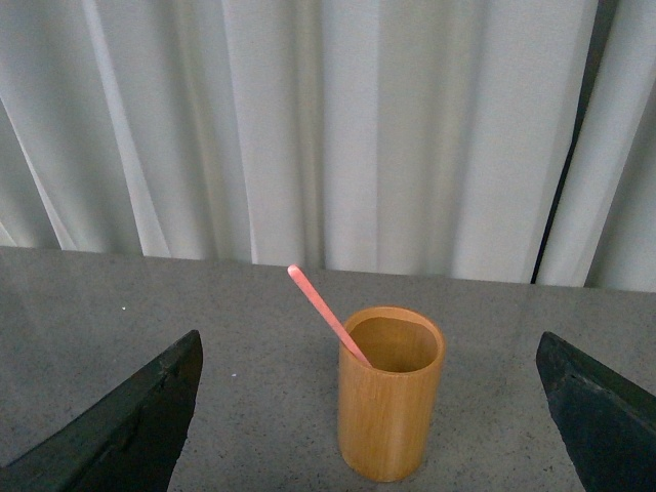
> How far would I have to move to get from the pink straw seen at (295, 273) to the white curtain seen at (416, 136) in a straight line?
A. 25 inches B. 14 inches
B. 14 inches
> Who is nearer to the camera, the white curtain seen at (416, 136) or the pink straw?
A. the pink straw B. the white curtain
A. the pink straw
